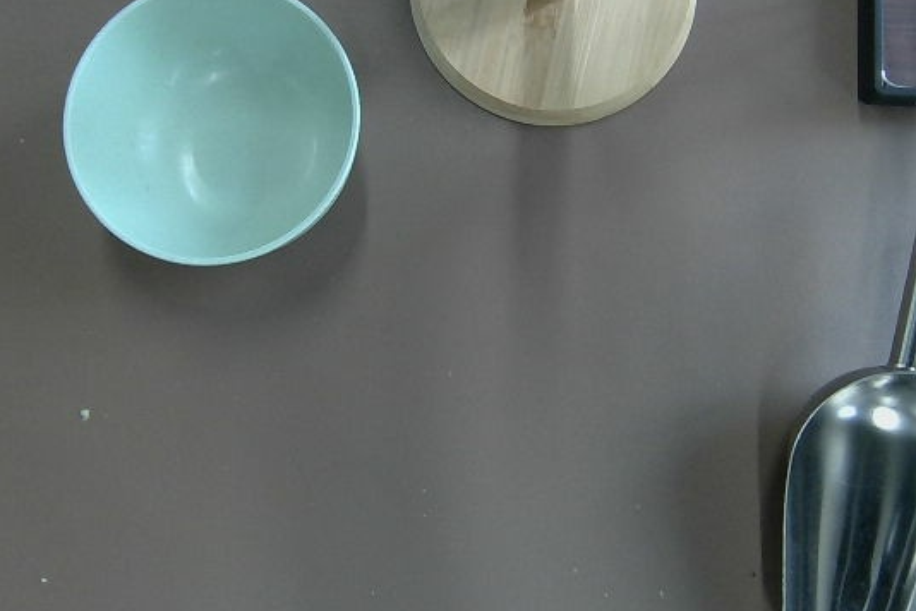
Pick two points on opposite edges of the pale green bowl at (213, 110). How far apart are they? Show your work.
Actual size ≈ 13.4 cm
Opposite edges: (64, 120), (359, 120)
Size in the image = 359 - 64 = 295 px
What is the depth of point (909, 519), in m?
0.358
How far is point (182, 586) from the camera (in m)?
0.389
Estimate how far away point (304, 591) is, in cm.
38.8
